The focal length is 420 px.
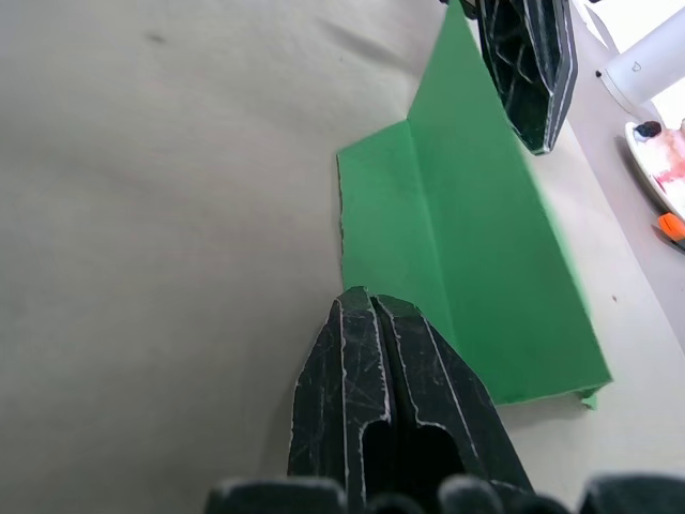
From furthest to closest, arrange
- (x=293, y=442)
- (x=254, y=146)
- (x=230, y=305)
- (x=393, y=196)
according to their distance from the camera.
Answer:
(x=393, y=196) > (x=254, y=146) > (x=230, y=305) > (x=293, y=442)

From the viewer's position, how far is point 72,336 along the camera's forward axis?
2.52 inches

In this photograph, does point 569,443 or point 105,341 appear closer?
point 105,341

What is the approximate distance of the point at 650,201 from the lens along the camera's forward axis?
35.1 cm

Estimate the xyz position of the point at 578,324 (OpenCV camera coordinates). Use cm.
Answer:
(4.9, 1.5, 8.7)

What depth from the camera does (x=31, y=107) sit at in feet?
0.247

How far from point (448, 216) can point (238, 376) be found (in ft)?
0.268

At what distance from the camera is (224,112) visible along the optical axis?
104 millimetres

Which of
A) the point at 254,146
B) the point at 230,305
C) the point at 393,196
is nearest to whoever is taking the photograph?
the point at 230,305

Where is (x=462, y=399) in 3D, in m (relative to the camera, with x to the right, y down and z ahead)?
(0.018, 0.022, 0.063)

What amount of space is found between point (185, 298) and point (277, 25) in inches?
4.00

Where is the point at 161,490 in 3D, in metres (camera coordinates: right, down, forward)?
(-0.028, 0.036, 0.062)

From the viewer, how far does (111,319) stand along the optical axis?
2.69 inches

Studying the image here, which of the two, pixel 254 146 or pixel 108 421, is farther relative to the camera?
pixel 254 146

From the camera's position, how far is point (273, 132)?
0.112 metres

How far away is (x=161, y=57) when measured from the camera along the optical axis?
100mm

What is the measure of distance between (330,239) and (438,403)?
57mm

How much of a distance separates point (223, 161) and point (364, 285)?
0.151ft

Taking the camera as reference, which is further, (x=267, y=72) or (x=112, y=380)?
(x=267, y=72)

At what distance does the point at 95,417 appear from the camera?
0.061m

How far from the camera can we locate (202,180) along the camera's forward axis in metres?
0.091

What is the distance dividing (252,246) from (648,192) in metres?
0.397

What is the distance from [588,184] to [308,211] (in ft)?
0.760
